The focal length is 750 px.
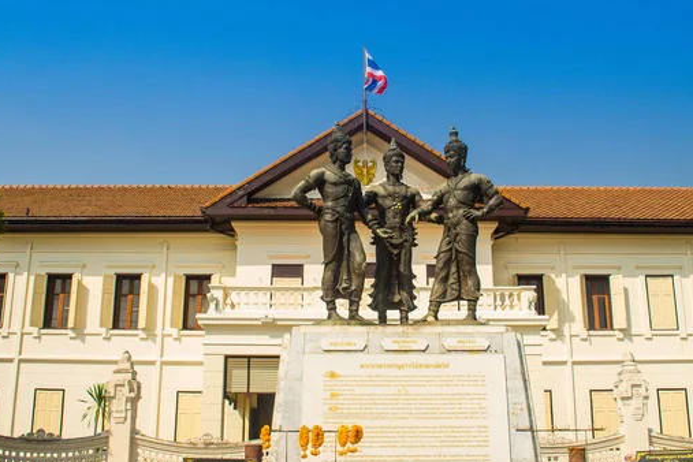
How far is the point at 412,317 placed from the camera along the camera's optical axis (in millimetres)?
18433

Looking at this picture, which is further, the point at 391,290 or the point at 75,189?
the point at 75,189

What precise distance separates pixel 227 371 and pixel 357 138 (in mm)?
8043

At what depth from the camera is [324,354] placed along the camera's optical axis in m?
8.33

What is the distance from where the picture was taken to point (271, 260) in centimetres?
2194

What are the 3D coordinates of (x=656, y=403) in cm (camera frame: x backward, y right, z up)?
(-2208, 905, -505)

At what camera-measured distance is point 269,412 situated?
20057mm

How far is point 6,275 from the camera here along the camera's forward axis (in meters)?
23.0

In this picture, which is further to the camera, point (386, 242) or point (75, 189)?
point (75, 189)

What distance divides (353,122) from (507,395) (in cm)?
1495

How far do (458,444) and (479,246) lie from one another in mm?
14746

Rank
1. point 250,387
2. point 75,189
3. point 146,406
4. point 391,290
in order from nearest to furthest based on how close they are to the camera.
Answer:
point 391,290 → point 250,387 → point 146,406 → point 75,189

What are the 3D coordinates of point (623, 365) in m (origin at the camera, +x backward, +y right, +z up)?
(-13.65, 5.01, -2.43)

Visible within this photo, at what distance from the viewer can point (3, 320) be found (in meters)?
22.6

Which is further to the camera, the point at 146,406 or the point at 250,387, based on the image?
the point at 146,406

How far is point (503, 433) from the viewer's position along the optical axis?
7.88 meters

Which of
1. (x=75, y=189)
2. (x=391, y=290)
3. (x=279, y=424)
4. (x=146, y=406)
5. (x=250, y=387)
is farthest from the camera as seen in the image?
(x=75, y=189)

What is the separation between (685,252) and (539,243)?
4.56 meters

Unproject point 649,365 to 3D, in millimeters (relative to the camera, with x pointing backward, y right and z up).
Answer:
(-22486, 9008, -4001)

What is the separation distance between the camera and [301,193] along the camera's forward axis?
9.32 m

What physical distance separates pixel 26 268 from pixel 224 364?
328 inches

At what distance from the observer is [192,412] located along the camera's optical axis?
2180 centimetres

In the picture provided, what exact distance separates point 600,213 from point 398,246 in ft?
54.0
